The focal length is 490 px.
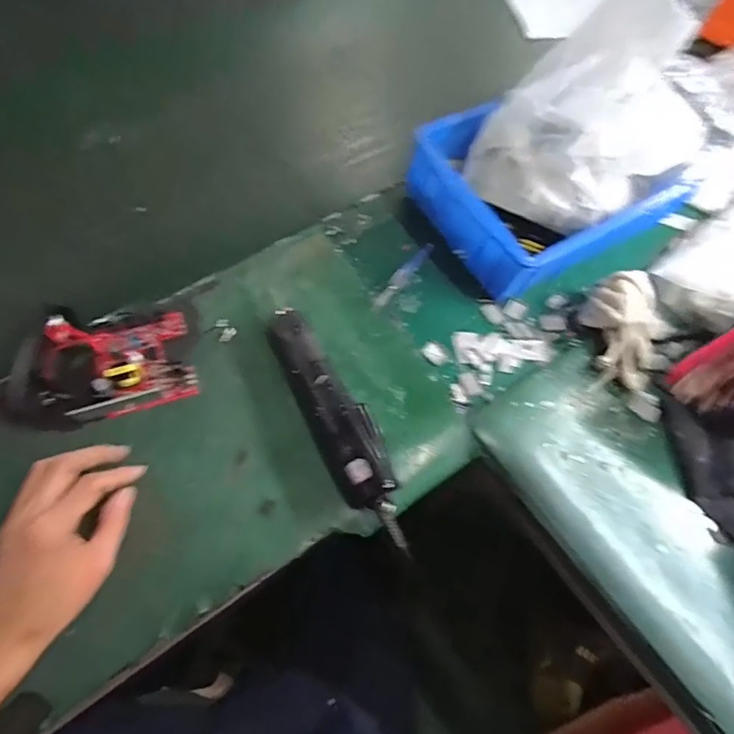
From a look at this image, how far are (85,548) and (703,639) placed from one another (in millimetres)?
495

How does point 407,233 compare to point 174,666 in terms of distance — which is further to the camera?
point 407,233

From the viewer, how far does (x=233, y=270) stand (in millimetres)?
520

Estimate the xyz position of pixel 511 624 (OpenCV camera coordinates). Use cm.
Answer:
(30.3, 54.9, 107.2)

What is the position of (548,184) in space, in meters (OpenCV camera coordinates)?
(0.188, -0.191, 0.539)

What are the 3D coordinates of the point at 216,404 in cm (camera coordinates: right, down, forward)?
(-14.3, 3.5, 45.2)

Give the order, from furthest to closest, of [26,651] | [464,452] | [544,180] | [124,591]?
[544,180]
[464,452]
[124,591]
[26,651]

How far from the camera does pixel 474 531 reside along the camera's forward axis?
3.916ft

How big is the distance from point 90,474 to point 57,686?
0.15 m

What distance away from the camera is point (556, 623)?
3.274 feet

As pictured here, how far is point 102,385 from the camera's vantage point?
42.4 cm

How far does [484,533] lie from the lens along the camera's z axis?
3.865 ft

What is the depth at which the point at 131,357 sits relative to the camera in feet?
1.48

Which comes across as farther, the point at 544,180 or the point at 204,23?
the point at 204,23

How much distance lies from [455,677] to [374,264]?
971 millimetres

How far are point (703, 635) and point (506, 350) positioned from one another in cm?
28.9

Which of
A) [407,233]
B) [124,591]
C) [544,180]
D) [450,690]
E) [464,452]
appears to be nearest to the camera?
[124,591]

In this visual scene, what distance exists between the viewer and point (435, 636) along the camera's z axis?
114.3 centimetres

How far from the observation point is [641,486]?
47.5 centimetres

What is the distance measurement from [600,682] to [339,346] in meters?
0.81

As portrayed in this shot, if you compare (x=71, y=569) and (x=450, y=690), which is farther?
(x=450, y=690)

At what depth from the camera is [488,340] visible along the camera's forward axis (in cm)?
53.1

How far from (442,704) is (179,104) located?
1.35m
